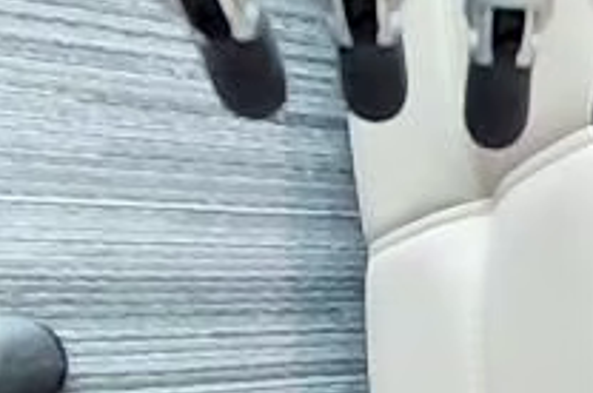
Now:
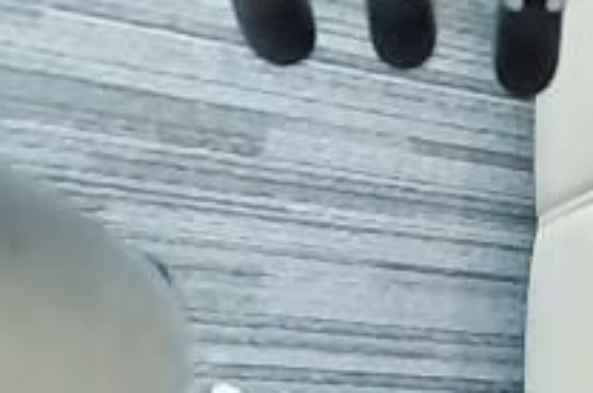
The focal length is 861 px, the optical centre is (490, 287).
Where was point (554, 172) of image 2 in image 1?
out of view
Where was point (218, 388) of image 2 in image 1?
out of view
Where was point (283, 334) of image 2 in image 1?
out of view
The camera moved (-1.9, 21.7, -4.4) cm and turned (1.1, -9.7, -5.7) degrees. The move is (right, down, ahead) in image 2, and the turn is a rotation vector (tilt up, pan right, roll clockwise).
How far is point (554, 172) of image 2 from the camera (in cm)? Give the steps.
Match in image 1: out of view, so can't triangulate
Depth ≈ 57.1 cm
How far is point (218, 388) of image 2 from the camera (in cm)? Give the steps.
Match in image 1: out of view, so can't triangulate
Depth ≈ 55.9 cm
